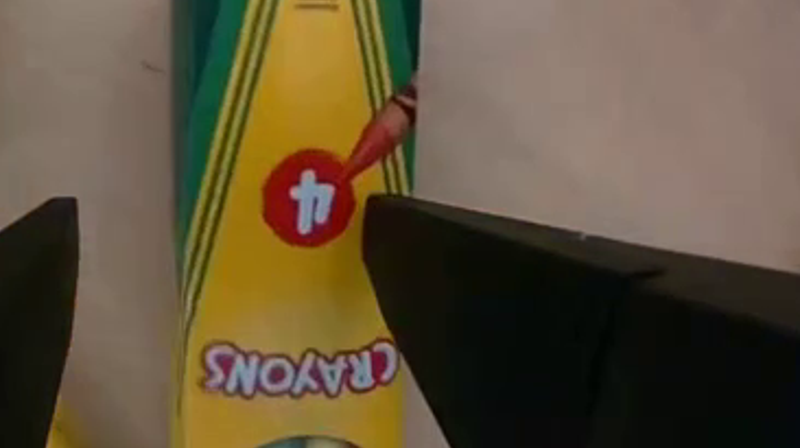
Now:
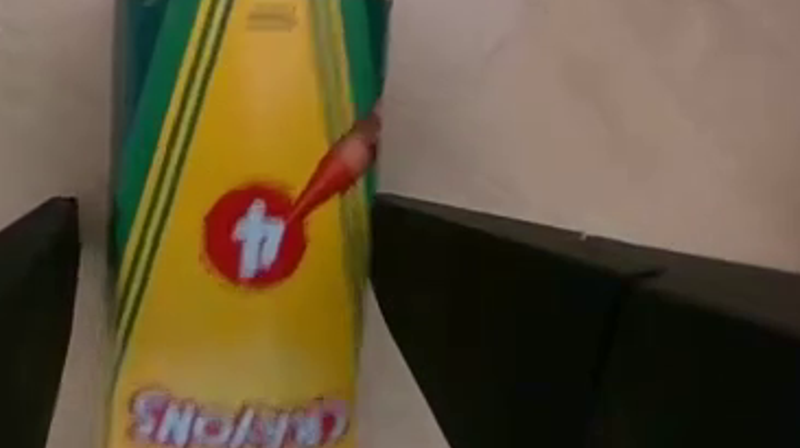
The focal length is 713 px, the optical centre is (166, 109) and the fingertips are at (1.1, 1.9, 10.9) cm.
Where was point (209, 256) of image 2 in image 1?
[269, 215]
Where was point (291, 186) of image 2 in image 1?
[339, 153]
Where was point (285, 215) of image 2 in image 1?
[334, 178]
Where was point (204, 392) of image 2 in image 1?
[268, 343]
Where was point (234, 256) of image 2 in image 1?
[292, 215]
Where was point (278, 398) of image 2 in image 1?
[337, 343]
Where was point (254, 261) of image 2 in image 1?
[309, 219]
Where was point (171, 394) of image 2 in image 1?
[237, 348]
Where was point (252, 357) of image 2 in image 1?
[311, 306]
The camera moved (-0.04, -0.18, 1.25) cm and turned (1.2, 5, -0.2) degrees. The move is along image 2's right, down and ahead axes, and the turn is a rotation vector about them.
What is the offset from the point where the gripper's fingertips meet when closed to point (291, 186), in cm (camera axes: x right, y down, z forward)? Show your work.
Same point in image 1: (339, 153)
Lens distortion: small, but the parallax is too slight for a reliable depth
Depth ~ 9.2 cm
Right of the camera = (x - centre x) * depth / focal length = (291 - 166) * 9.2 / 713 = 1.6 cm
Down from the camera = (y - centre y) * depth / focal length = (186 - 109) * 9.2 / 713 = 1.0 cm
From the fingertips = (right, down, depth) - fingertips = (1.6, 1.0, 9.2) - (1.1, 1.9, 10.9) = (0.5, -0.9, -1.7) cm
Would closing now pinch that exact spot? maybe
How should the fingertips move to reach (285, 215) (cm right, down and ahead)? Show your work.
Same point in image 1: (334, 178)
Lens distortion: small
Without the rotation = (334, 178) rotated by (-1.2, -5, 0.2) degrees = (270, 192)
Shift in y = 192 - 215 = -23 px
Pixels from centre = 192 - 109 = 83 px
Depth = (focal length * move down - pixels from centre * move ahead) / shift = (713 * (-0.18) - 83 * 1.25) / (-23) = (-128.34 - 103.75) / (-23) = -232.09 / (-23) = 10.1 cm
Right of the camera = (x - centre x) * depth / focal length = (285 - 166) * 10.1 / 713 = 1.7 cm
Down from the camera = (y - centre y) * depth / focal length = (215 - 109) * 10.1 / 713 = 1.5 cm
From the fingertips = (right, down, depth) - fingertips = (1.7, 1.5, 10.1) - (1.1, 1.9, 10.9) = (0.6, -0.4, -0.8) cm
Would closing now pinch that exact spot? yes
